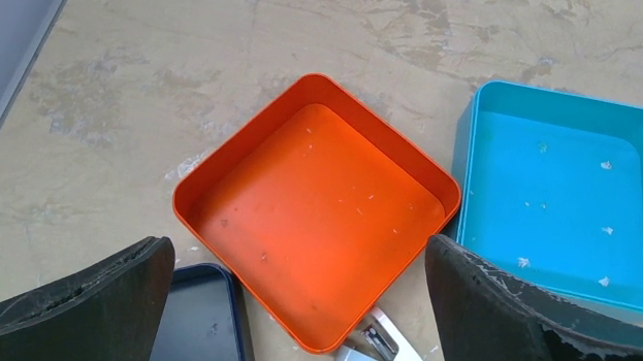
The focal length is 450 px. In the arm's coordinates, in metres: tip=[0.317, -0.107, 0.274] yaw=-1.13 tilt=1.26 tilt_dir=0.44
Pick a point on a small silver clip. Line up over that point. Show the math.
Small silver clip: at (386, 355)
Spot straight below the gripper: (308, 324)
Gap right in the image ≈ 0.064 m
Gap up in the image ≈ -0.026 m
Image right, in the arm's axes = (cos(yaw), sin(yaw)) = (cos(-1.13), sin(-1.13)) = (0.427, -0.904)
Image up, in the arm's axes = (-sin(yaw), cos(yaw)) = (0.904, 0.427)
Move = gap right × image right + gap up × image up = 0.064 × (0.427, -0.904) + (-0.026) × (0.904, 0.427) = (0.004, -0.069) m
Target = tip + move = (0.317, -0.107) + (0.004, -0.069) = (0.321, -0.176) m
Length of the move = √(0.004² + (-0.069)²) = 0.069 m
Lined up already (within 0.02 m)? 0.069 ≥ 0.02, so no
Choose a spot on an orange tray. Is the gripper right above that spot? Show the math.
Orange tray: at (320, 208)
Spot straight below the gripper: (308, 324)
Gap right in the image ≈ 0.011 m
Gap up in the image ≈ 0.104 m
Image right, in the arm's axes = (cos(yaw), sin(yaw)) = (cos(-1.13), sin(-1.13)) = (0.427, -0.904)
Image up, in the arm's axes = (-sin(yaw), cos(yaw)) = (0.904, 0.427)
Move = gap right × image right + gap up × image up = 0.011 × (0.427, -0.904) + 0.104 × (0.904, 0.427) = (0.099, 0.034) m
Target = tip + move = (0.317, -0.107) + (0.099, 0.034) = (0.416, -0.073) m
Length of the move = √(0.099² + 0.034²) = 0.105 m
Lined up (within 0.02 m)? 0.105 ≥ 0.02, so no
